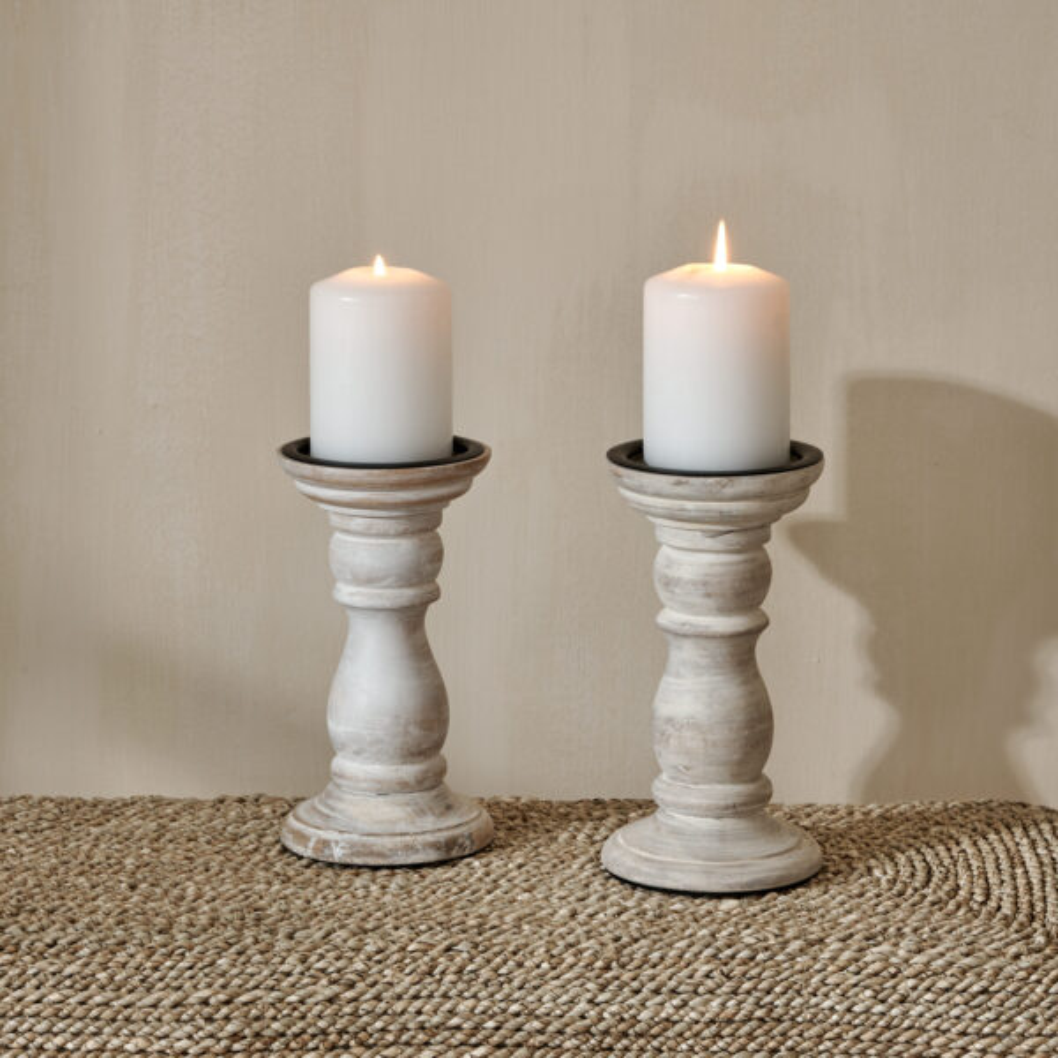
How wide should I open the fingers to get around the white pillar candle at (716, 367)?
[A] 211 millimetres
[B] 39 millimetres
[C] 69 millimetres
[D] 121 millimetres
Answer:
[C]
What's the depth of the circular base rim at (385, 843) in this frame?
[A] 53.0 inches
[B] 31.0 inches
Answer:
[A]
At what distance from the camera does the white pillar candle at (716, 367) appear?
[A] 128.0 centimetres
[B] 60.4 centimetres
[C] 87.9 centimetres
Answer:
[A]
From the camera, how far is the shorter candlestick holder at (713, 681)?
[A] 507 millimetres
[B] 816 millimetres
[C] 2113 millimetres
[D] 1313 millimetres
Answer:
[D]
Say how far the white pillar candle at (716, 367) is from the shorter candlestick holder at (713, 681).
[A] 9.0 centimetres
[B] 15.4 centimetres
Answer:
[B]
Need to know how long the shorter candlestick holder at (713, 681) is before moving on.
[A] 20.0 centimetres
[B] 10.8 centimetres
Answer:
[A]
